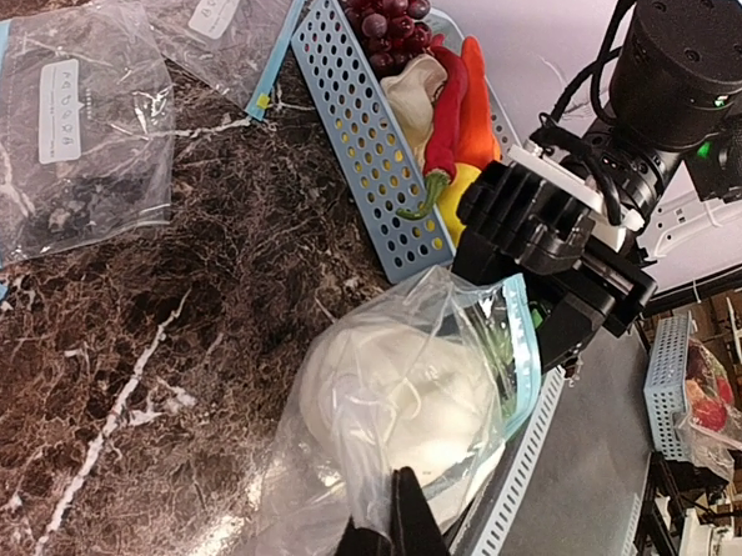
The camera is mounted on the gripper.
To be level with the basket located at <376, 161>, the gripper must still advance 0.285 meters.
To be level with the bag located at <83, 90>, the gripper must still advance 0.193 meters.
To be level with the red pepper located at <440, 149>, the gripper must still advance 0.260 meters.
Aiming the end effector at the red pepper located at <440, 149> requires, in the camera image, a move up.
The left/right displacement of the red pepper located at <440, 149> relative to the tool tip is 0.041 meters right.
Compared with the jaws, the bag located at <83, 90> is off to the left.
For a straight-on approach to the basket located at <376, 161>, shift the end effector 0.008 meters left and 0.019 meters up.
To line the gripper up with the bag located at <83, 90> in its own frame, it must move 0.099 meters up.
